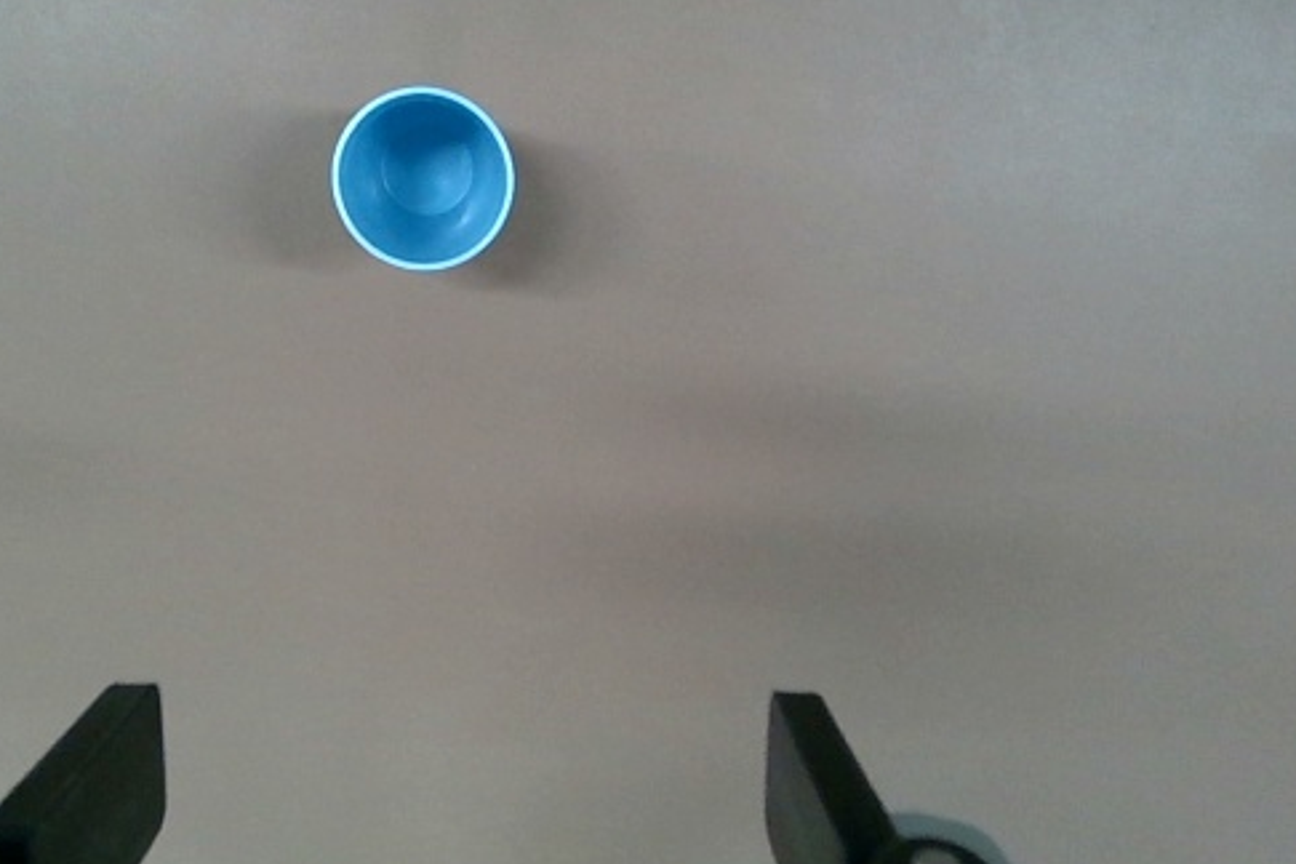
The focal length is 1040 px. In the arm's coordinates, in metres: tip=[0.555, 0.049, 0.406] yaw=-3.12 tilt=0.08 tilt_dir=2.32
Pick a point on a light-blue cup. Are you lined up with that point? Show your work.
Light-blue cup: at (425, 180)
Going straight down, the gripper lands at: (477, 319)
Error right in the picture ~ -0.026 m
Error up in the picture ~ 0.076 m
Picture right, in the arm's axes = (cos(yaw), sin(yaw)) = (cos(-3.12), sin(-3.12)) = (-1.000, -0.022)
Picture up, in the arm's axes = (-sin(yaw), cos(yaw)) = (0.022, -1.000)
Move = error right * picture right + error up * picture up = -0.026 * (-1.000, -0.022) + 0.076 * (0.022, -1.000) = (0.028, -0.075) m
Goal = tip + move = (0.555, 0.049) + (0.028, -0.075) = (0.583, -0.026) m
Length of the move = sqrt(0.028**2 + (-0.075)**2) = 0.080 m
Lined up (within 0.02 m)? 0.080 >= 0.02, so no
